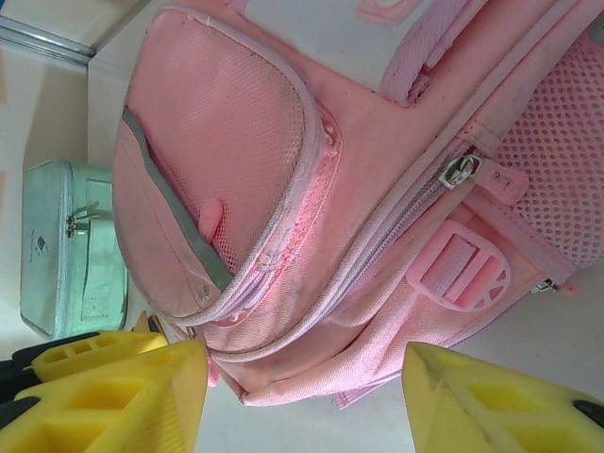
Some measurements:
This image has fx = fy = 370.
Prompt: Tell me how far it is between the point at 192,416 and the point at 340,269. Use cm.
Response: Close to 8.5 cm.

Prompt: Along the viewing direction, how far away is the point at 410,43, in cm?
Response: Its depth is about 12.3 cm.

Prompt: Find the real distance, not the image one, between the point at 89,92 and the point at 222,149. Use cm.
Response: Roughly 63.0 cm.

Prompt: Determine whether the point at 222,149 or the point at 89,92 is closer to the camera.
Response: Closer: the point at 222,149

Prompt: Is the gap between the camera and the point at 206,210 smaller than 32 cm? Answer yes or no.
Response: Yes

Prompt: Tell me if the point at 340,269 is beyond 6.5 cm from the camera. Answer yes or no.
Response: Yes

Prompt: What is the depth value of the point at 192,416, in cm?
Response: Its depth is about 8.4 cm.

